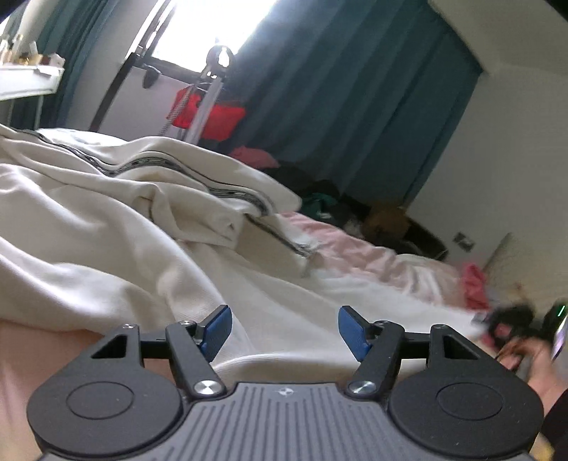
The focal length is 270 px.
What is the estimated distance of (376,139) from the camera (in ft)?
5.32

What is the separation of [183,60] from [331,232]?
4.964 ft

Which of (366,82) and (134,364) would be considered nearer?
(134,364)

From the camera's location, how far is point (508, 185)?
4.222 ft

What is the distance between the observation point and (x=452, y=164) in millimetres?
1705

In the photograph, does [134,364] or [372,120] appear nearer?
[134,364]

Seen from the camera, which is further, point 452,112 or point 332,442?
point 452,112

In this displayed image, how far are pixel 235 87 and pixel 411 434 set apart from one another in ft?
5.44

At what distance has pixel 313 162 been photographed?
1.65m

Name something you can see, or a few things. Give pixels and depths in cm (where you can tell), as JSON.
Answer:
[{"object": "bright window", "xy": [206, 32]}, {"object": "pale pink bedsheet", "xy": [359, 248], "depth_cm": 68.4}, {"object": "metal stand", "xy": [205, 109], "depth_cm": 97.3}, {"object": "cream garment", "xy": [141, 255], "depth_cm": 24.2}]

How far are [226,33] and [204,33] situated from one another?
14.7cm

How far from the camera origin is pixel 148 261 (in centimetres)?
23.9

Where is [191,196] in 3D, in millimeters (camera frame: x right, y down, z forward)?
(-121, -61, 316)

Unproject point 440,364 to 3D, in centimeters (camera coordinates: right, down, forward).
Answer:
(4.5, 3.5, 6.3)

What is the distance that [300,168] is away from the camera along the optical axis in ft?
5.32

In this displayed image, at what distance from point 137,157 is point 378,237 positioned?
55.39 inches

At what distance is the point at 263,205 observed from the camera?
0.42 m

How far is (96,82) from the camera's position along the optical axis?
111.4 cm
